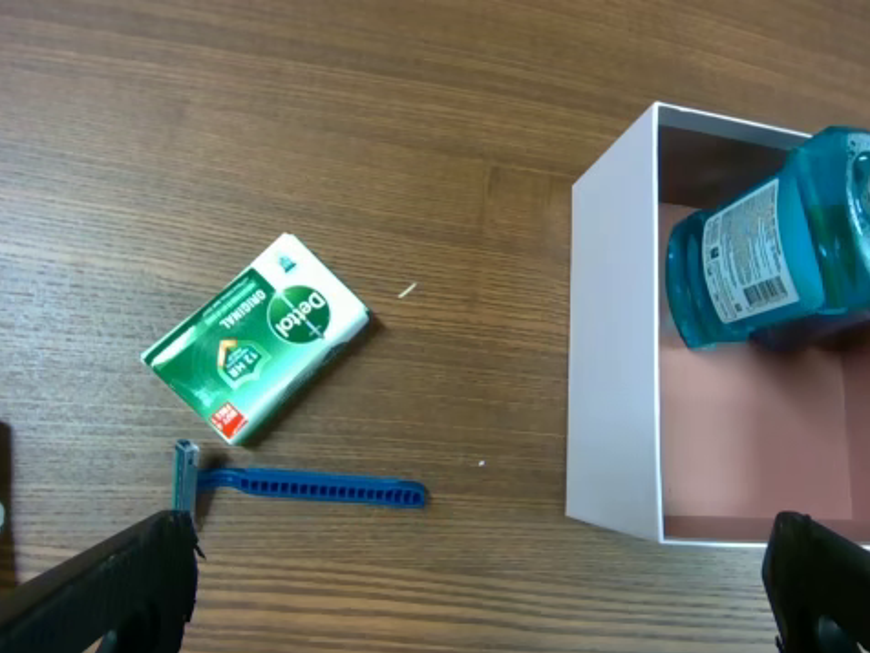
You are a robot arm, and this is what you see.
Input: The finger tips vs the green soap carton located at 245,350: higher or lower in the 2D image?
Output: lower
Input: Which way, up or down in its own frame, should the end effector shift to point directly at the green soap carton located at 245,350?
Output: down
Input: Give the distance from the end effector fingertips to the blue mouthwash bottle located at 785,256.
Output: 221 millimeters
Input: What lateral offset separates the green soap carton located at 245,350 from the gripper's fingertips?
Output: left: 105 millimeters
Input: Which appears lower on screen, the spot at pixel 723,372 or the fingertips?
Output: the fingertips
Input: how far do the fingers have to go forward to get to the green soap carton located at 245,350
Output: 162 millimeters
